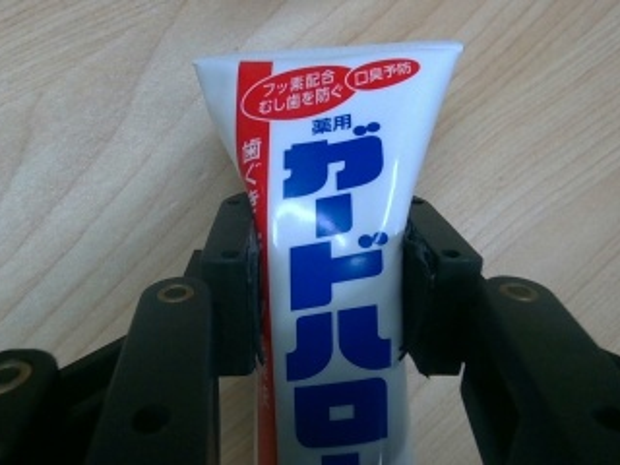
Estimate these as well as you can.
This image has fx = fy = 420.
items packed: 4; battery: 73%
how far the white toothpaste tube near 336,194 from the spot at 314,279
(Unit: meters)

Looks like 0.018 m.

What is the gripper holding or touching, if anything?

The gripper is holding a white tube with blue and red Japanese printing between its two black jaws.

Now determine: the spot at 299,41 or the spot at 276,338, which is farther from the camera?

Farther: the spot at 299,41

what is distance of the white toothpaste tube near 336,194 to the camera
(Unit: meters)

Somewhere near 0.084 m.

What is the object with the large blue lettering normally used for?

Cleaning teeth

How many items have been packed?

4 items have been packed.

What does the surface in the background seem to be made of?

The surface seems to be made of light wood or a wood-look material.

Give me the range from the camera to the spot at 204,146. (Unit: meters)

It's 0.123 m away.

